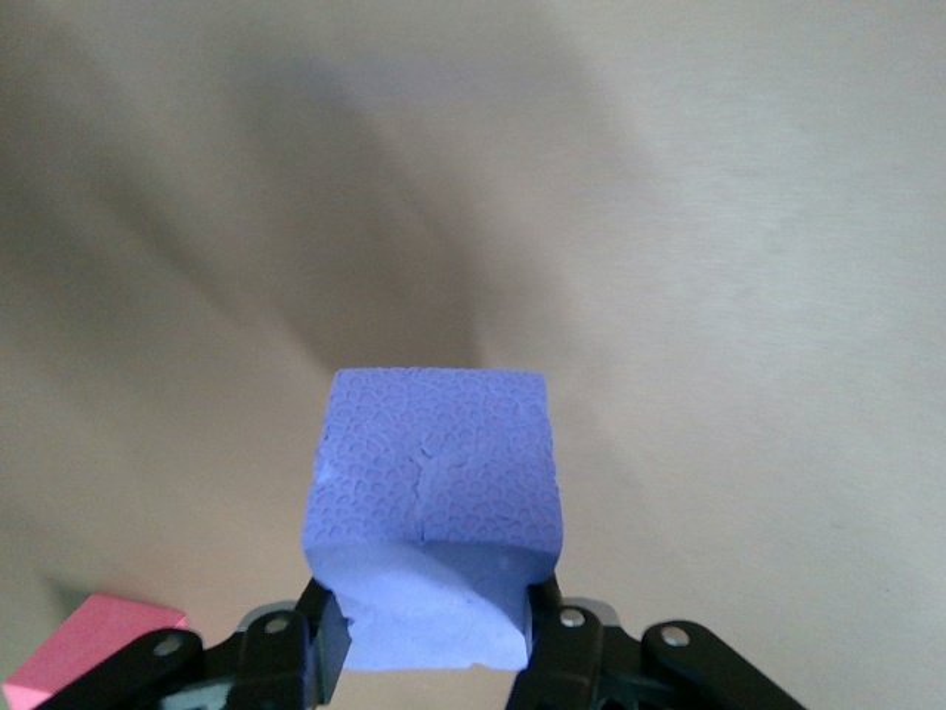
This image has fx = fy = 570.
Which would the camera see as farther away: the pink block @ 107,621 or the purple block @ 432,525? Reply in plain English.
The pink block is further.
Could you tell me whether the purple block @ 432,525 would fit into a gap 10 cm wide? Yes or no?
yes
The length of the purple block @ 432,525 is what (cm)? Reply in plain English.
Maybe 8.0 cm.
